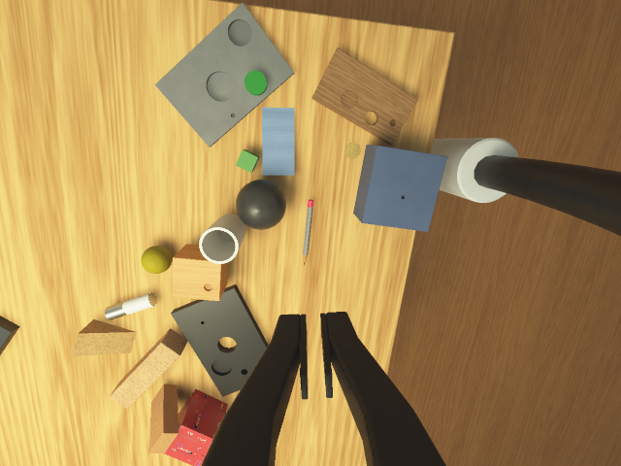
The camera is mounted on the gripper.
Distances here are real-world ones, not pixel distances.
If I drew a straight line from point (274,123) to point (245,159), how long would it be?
About 6.3 cm.

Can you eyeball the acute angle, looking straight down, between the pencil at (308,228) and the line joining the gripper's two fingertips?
About 81 deg.

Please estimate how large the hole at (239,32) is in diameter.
About 2.9 cm.

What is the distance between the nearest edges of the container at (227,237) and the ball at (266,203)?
About 0.7 cm.

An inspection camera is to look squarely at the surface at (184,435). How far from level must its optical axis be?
About 90 deg.

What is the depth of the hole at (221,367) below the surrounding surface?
About 0.7 cm.

